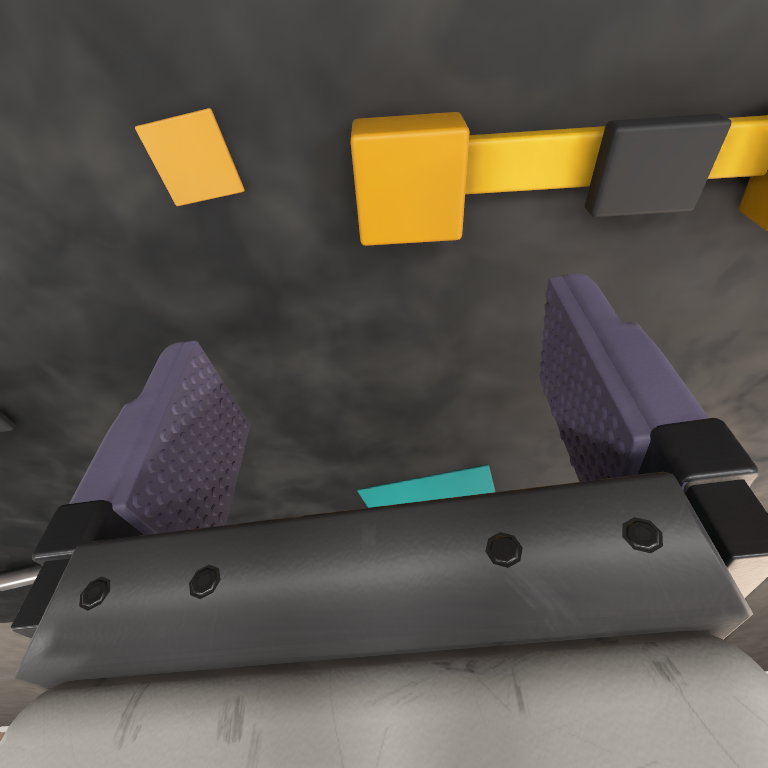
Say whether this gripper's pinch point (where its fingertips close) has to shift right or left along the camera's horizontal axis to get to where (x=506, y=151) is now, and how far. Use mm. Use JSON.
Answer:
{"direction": "right", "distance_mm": 47}

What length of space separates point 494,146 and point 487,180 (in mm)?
12

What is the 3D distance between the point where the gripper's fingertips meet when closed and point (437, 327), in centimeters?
10.7

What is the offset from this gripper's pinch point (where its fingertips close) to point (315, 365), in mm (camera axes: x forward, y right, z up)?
(116, -36, 3)

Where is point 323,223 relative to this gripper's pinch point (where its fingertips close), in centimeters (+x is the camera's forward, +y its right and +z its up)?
(5.9, -2.4, 6.2)

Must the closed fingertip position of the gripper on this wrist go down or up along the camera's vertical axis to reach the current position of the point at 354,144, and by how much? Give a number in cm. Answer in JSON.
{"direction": "up", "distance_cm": 7.4}

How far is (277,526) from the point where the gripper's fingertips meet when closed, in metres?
0.070

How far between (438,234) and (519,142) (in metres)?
0.043

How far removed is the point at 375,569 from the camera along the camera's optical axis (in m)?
0.061

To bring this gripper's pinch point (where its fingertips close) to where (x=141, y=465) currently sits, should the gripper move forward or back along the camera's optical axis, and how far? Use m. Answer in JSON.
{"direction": "back", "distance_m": 0.037}

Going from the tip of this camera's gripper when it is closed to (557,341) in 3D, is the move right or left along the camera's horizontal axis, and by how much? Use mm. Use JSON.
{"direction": "right", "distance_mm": 45}

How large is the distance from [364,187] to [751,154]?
0.479 feet

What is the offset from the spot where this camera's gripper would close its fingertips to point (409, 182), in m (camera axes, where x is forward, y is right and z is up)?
(0.027, 0.011, 0.065)

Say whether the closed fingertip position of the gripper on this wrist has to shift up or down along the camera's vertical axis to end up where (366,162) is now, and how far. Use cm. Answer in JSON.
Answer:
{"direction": "up", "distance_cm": 6.9}

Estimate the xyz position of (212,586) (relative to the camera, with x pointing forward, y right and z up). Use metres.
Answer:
(0.064, -0.025, -0.029)

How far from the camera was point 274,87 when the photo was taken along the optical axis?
15.5cm

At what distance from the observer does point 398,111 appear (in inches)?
6.36

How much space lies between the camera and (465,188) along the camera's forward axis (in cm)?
16.2

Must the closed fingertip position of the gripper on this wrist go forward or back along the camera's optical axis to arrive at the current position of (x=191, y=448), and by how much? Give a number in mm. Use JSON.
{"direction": "back", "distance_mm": 19}

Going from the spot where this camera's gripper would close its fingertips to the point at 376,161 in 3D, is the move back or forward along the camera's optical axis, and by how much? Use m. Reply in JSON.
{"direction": "forward", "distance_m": 0.021}
